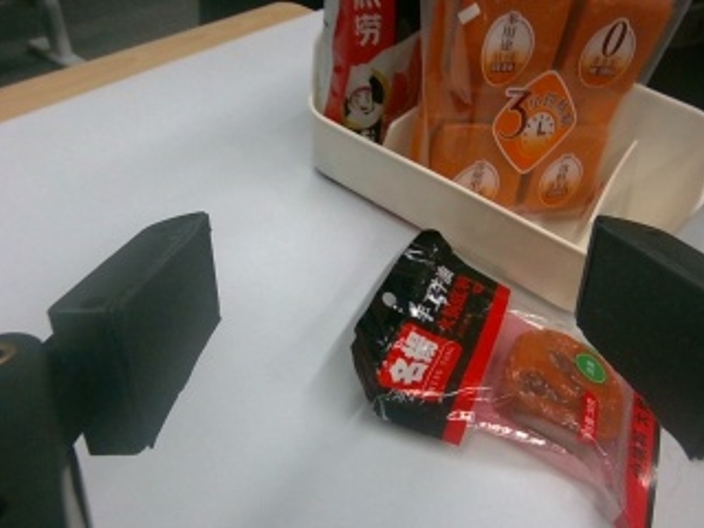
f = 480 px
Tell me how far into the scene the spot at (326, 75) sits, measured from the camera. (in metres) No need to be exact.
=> 0.29 m
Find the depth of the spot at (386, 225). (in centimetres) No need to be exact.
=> 31 cm
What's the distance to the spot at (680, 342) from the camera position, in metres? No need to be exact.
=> 0.07 m
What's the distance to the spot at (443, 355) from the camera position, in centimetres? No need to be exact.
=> 24 cm
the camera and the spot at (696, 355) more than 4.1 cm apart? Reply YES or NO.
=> YES
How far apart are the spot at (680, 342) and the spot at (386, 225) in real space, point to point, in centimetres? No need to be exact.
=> 24 cm
